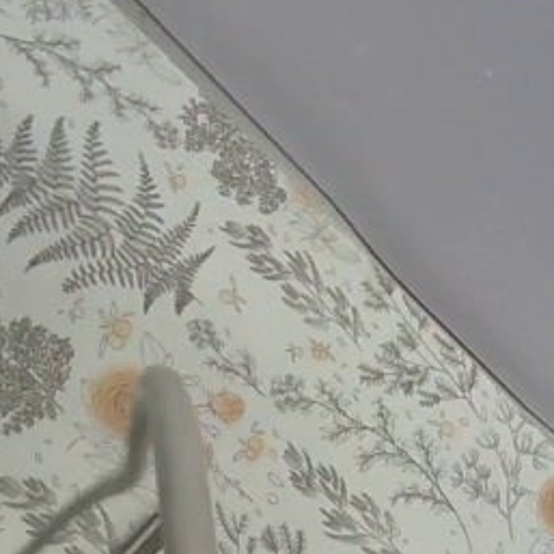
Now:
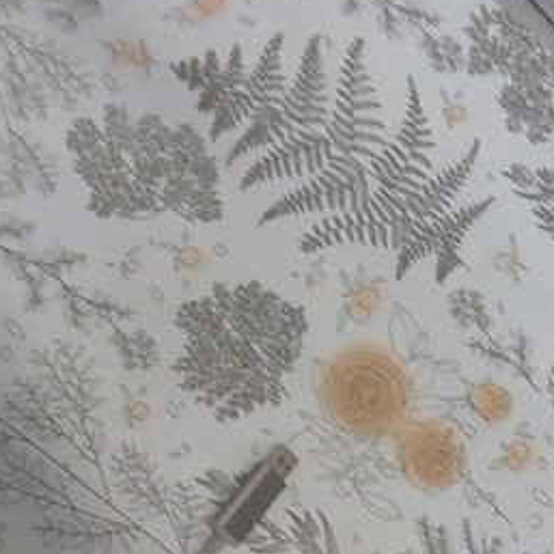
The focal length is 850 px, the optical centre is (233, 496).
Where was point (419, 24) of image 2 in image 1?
[143, 112]
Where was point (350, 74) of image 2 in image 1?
[91, 149]
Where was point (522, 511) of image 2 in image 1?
[262, 492]
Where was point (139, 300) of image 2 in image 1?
out of view
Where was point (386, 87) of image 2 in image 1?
[121, 160]
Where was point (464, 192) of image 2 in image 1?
[191, 243]
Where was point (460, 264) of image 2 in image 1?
[193, 299]
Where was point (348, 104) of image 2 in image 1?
[91, 173]
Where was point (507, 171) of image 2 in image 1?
[223, 226]
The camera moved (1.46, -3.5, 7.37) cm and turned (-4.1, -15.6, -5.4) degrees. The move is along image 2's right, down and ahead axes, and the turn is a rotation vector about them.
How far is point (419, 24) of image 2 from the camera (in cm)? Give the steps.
In image 1: (143, 112)
Lens distortion: too large to triangulate
Depth by eye ≈ 39.4 cm
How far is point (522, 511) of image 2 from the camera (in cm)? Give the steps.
In image 1: (262, 492)
Lens distortion: small
With the camera's turn undone = (262, 492) rotated by (4.1, 15.6, 5.4) degrees = (505, 443)
Disparity in y = 443 - 511 = -68 px
Pixels from centre = 443 - 496 = -53 px
Depth = (focal length * move down - pixels from centre * move ahead) / disparity = (850 * (-3.5) - (-53) * 7.37) / (-68) = (-2975 - (-390.61)) / (-68) = -2584.39 / (-68) = 38.0 cm
